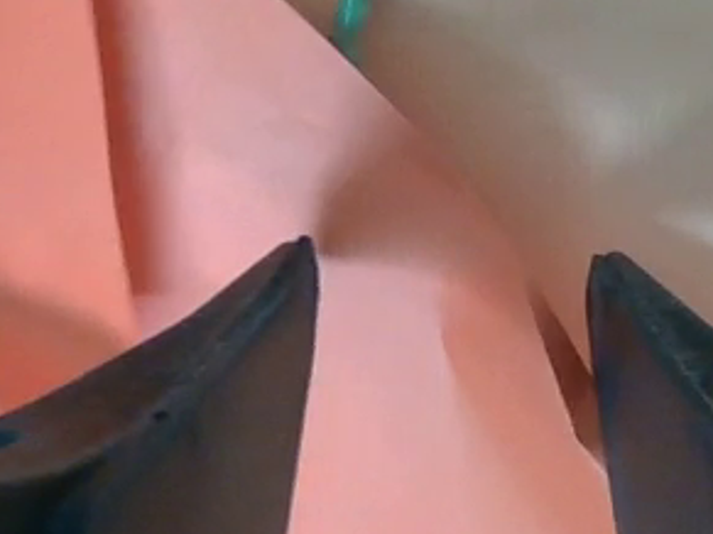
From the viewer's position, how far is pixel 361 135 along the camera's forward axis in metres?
0.15

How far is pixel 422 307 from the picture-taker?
0.17 meters

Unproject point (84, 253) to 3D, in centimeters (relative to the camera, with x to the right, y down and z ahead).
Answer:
(-4.7, -0.3, 17.5)

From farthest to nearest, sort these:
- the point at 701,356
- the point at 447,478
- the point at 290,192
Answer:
the point at 447,478
the point at 290,192
the point at 701,356

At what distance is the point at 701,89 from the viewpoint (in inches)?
5.49

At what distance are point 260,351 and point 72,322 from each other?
8.7 cm

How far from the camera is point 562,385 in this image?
169 mm

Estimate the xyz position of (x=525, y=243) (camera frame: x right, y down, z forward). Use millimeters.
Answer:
(29, -4, 164)

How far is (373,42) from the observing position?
0.497 feet

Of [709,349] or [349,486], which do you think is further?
[349,486]

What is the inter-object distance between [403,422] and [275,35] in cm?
8.0

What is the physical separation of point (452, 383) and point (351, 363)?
0.02 m

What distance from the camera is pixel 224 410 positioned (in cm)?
9.8

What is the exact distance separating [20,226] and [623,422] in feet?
0.36

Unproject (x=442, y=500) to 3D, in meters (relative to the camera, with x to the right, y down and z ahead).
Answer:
(0.017, 0.046, 0.196)

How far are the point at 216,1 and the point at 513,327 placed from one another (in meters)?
0.07

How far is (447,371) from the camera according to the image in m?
0.17

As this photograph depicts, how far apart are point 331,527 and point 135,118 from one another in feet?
0.31

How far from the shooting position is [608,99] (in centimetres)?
14.5

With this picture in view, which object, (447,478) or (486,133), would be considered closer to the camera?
(486,133)

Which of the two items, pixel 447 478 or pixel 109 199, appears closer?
pixel 109 199

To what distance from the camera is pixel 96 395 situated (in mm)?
93

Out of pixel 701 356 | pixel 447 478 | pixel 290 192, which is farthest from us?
pixel 447 478
